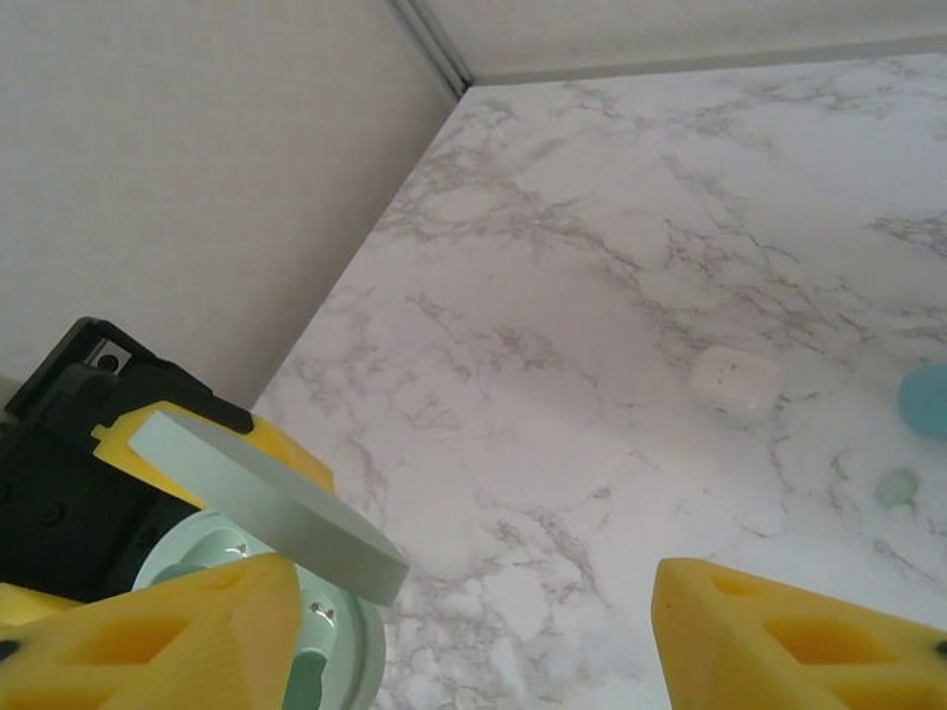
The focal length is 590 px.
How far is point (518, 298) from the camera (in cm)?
56.9
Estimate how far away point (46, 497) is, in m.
0.154
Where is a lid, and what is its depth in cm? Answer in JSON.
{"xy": [241, 481], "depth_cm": 9.1}
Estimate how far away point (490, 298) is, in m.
0.591
